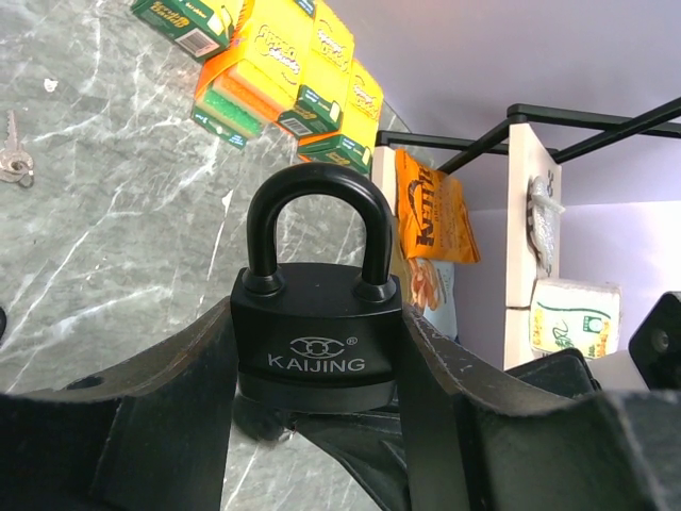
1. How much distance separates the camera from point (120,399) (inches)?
2.4 in or so.
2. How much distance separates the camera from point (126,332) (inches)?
14.0 in or so.
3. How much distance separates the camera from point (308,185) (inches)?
4.3 in or so.
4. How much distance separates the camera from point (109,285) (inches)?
13.5 in or so.
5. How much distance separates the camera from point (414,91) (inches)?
25.9 in or so.
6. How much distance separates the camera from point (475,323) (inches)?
33.1 in or so.
